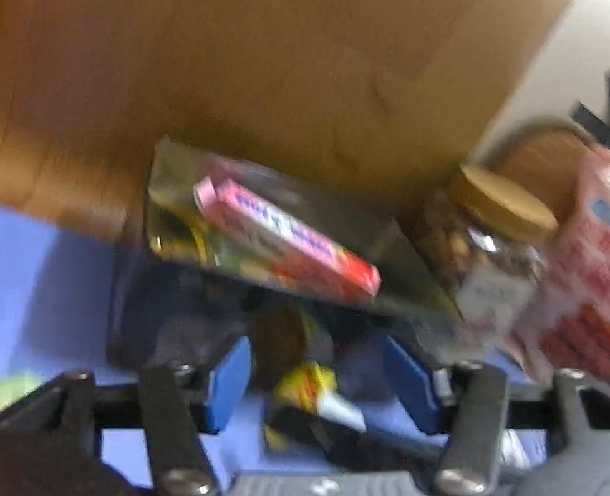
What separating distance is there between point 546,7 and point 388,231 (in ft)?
0.724

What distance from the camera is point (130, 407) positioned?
0.289 ft

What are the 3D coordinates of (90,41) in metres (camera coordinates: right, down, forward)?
(-0.133, -0.125, 0.242)

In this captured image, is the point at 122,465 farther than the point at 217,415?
Yes

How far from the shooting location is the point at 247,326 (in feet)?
0.727

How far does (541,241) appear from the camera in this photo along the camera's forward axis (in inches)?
12.49

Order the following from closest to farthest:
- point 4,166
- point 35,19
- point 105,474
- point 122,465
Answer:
point 105,474 < point 122,465 < point 35,19 < point 4,166

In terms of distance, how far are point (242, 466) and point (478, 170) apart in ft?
0.935

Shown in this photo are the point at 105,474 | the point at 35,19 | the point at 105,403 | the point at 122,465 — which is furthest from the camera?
the point at 35,19

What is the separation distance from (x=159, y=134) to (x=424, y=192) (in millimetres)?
221

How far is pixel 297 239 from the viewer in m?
0.274

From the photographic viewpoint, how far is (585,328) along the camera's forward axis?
38.3cm

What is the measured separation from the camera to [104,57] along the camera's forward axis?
0.823 feet

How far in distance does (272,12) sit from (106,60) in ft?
0.353

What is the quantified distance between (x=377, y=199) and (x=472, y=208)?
0.087m

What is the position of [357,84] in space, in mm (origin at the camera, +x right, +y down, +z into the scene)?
(36, -113, 305)

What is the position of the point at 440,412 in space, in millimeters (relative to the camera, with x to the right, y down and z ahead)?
(29, 36, 94)

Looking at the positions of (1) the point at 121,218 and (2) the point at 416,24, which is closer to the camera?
(2) the point at 416,24

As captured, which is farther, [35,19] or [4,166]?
[4,166]

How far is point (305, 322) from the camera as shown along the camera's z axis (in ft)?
0.758

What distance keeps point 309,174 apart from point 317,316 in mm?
149

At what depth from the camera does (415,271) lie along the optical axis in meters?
0.324

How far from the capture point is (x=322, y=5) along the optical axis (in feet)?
0.855
